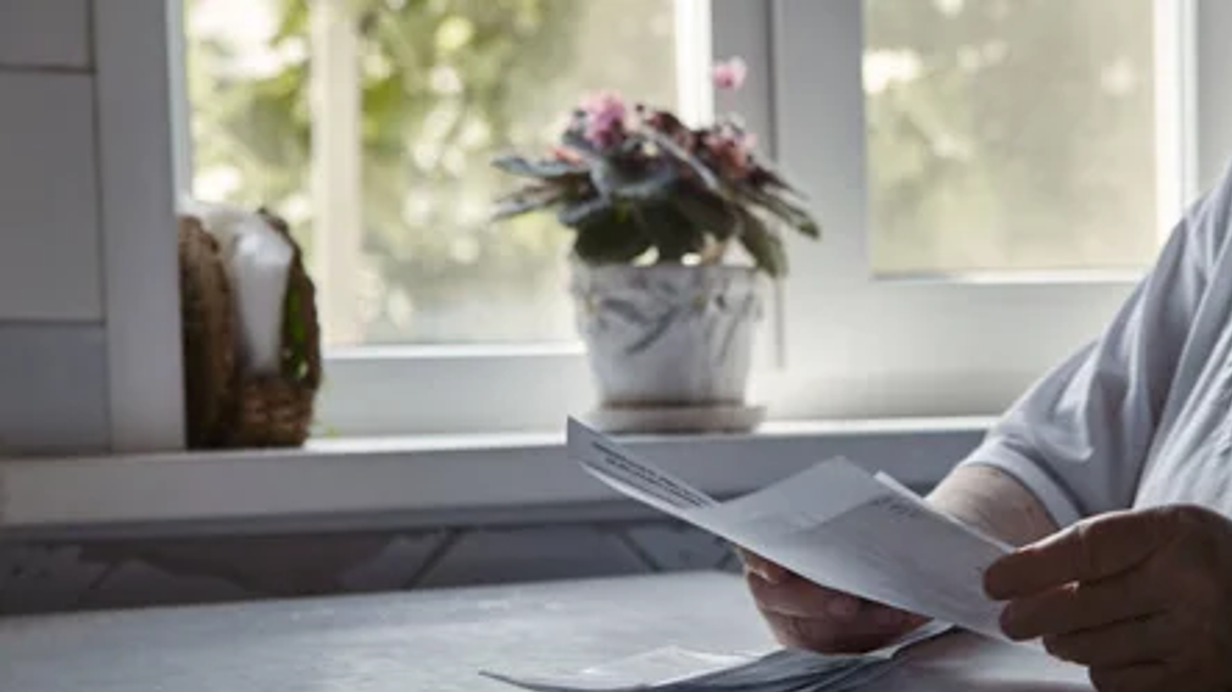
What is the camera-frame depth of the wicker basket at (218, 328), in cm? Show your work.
Opposite edges: (247, 213), (258, 447)
Physical size across the view ~ 19.6 cm
Size in the image = sqrt((258 - 247)**2 + (447 - 213)**2) = 234 px
Focal length ~ 2110 px
Depth = focal length * physical size / size in the image = 2110 * 19.6 / 234 = 176.7 cm
